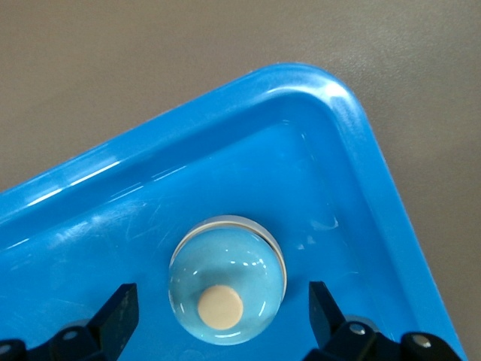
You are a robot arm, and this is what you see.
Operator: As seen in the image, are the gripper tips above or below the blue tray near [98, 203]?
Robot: below
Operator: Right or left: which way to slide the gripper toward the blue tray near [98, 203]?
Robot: left
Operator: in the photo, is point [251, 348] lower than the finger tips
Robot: yes
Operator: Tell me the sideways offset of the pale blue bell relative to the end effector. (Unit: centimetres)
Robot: right 0.3
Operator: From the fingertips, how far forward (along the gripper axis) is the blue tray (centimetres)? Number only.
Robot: 0.8
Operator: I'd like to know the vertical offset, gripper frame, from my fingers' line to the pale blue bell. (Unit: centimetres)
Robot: up 1.9
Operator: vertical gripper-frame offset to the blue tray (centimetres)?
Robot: up 4.7
